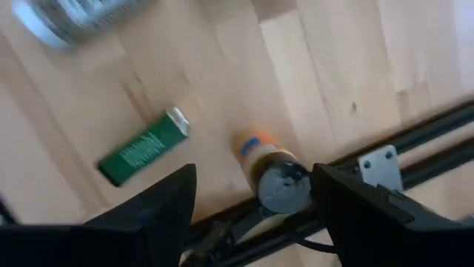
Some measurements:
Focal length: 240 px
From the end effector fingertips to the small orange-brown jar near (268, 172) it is 3 inches.
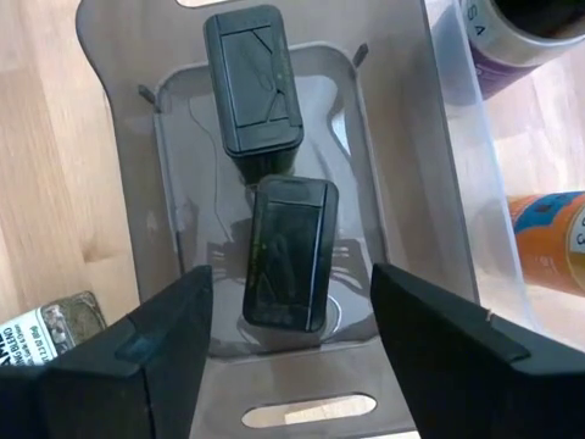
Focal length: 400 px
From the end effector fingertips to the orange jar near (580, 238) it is 5 inches.
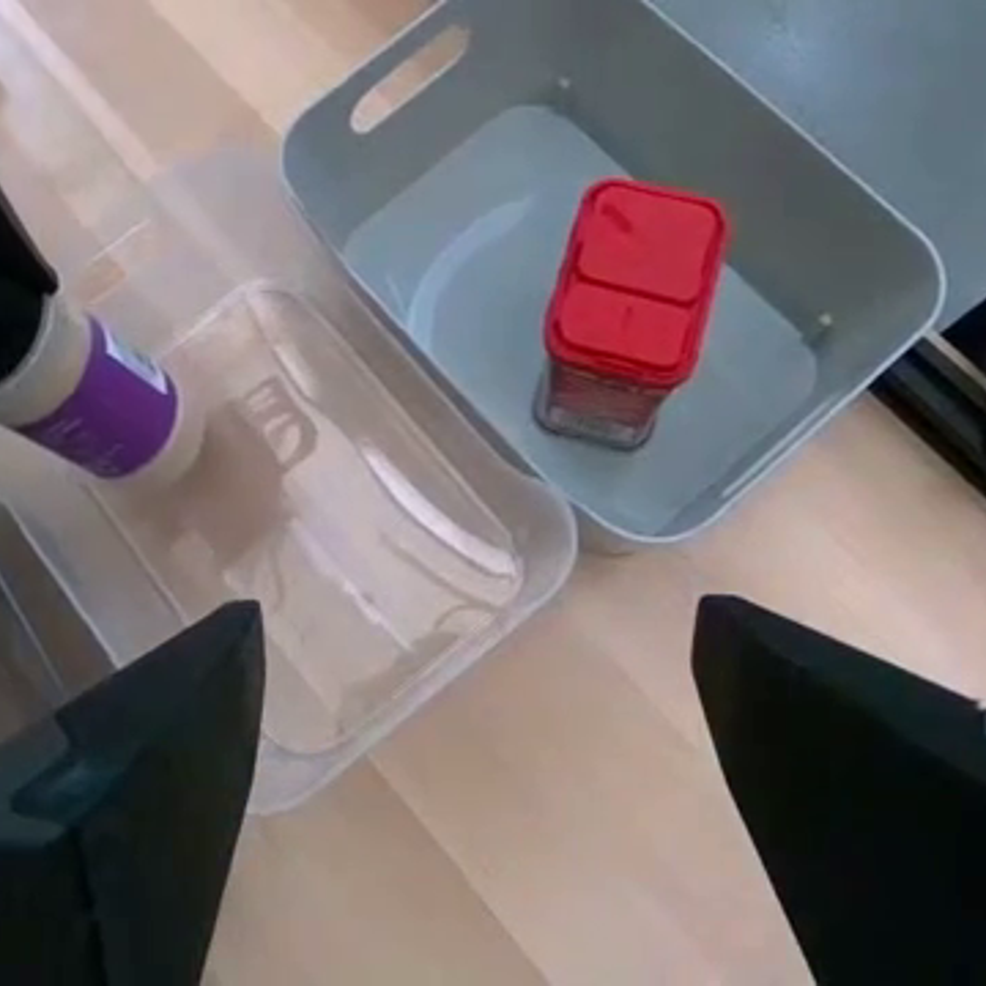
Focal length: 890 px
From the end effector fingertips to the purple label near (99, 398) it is 8 inches.
